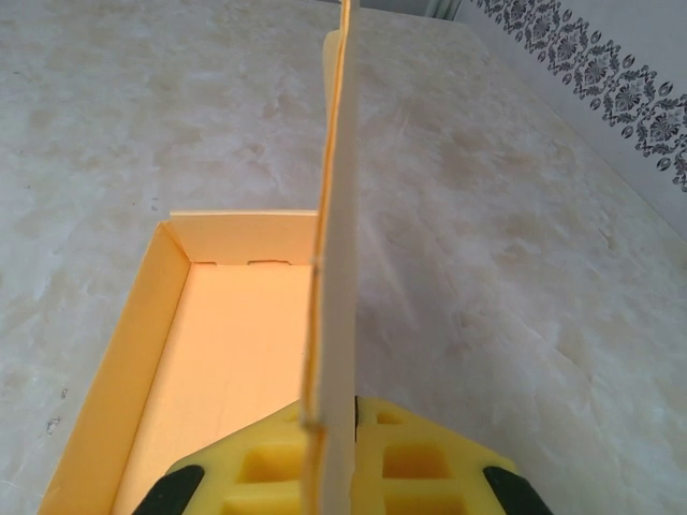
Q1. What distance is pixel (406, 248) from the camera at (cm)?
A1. That's 33.8 cm.

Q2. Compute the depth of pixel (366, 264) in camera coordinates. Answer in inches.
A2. The camera is 12.5 in from pixel (366, 264).

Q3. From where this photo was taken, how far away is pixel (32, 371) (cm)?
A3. Close to 21.2 cm.

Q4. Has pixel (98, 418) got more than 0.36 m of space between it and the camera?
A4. Nope

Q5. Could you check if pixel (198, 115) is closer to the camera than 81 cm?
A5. Yep

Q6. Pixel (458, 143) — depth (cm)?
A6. 46.8 cm from the camera.

